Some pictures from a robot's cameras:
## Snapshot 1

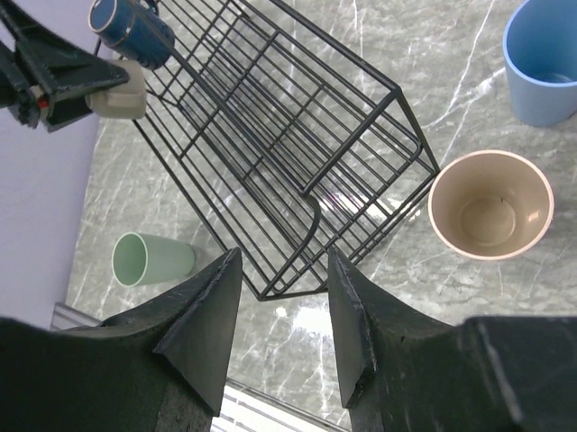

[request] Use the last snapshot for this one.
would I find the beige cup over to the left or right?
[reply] right
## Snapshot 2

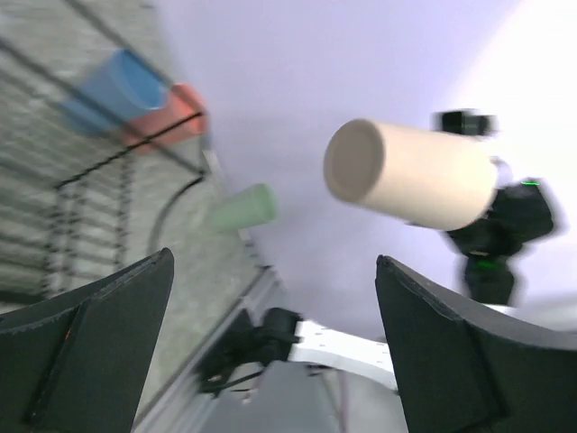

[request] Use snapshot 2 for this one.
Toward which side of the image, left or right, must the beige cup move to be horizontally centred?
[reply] left
